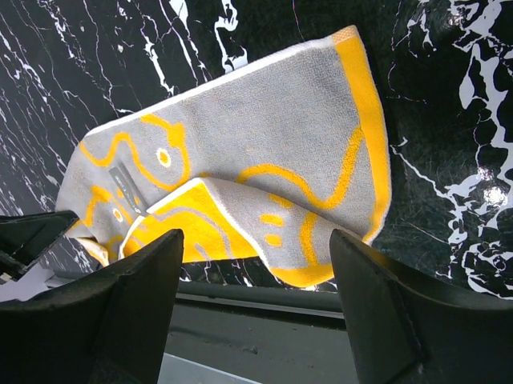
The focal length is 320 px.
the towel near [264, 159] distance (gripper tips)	104 millimeters
